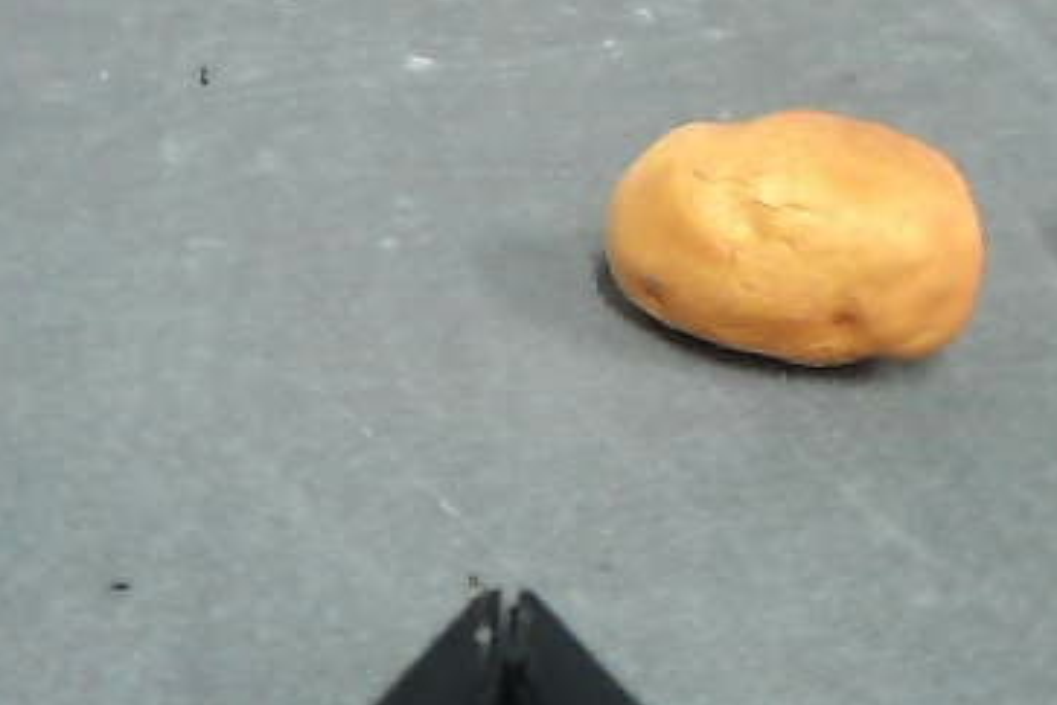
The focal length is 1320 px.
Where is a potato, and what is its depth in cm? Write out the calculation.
Pixel: (810, 237)
Edges: (614, 193), (980, 275)
Size in pixels = √((980 - 614)² + (275 - 193)²) = 375 px
Actual size ≈ 9.1 cm
Distance = focal length · actual size / size in pixels = 1320 · 9.1 / 375 = 32.0 cm
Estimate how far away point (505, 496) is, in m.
0.294
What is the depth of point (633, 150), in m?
0.433
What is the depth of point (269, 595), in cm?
26.7
